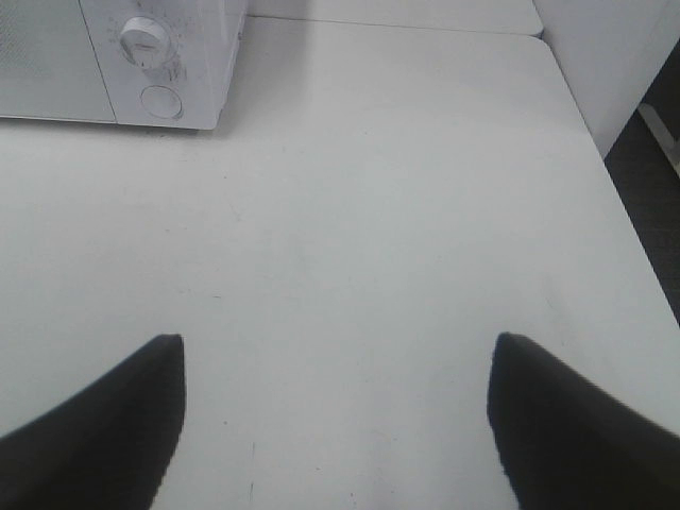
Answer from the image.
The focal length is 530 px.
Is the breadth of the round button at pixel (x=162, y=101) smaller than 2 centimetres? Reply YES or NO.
NO

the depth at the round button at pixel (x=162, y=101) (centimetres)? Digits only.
48.1

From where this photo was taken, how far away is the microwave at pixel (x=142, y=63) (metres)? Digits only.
0.434

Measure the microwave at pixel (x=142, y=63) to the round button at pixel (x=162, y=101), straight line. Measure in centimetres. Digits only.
5.1

